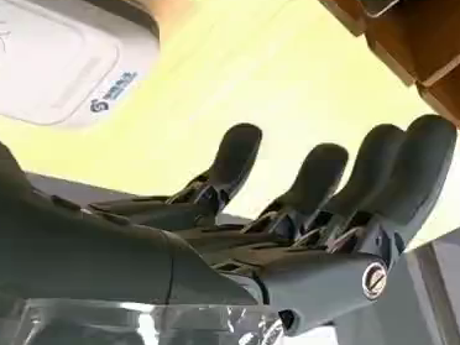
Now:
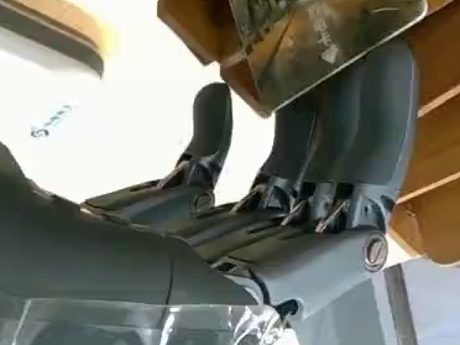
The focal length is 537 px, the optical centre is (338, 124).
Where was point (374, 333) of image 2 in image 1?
[416, 317]
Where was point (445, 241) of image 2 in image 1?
out of view
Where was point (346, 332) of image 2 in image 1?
[389, 318]
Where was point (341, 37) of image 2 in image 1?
out of view
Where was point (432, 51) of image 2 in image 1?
out of view
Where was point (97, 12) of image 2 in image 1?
out of view
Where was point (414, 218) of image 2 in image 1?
out of view
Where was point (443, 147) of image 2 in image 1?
out of view
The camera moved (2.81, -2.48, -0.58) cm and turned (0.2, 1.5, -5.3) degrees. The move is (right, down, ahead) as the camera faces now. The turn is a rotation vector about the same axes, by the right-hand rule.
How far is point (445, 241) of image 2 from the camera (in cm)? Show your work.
In image 1: out of view, so can't triangulate
Depth by eye ≈ 20.2 cm
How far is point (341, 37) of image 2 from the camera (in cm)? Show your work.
In image 1: out of view, so can't triangulate
Depth by eye ≈ 13.9 cm
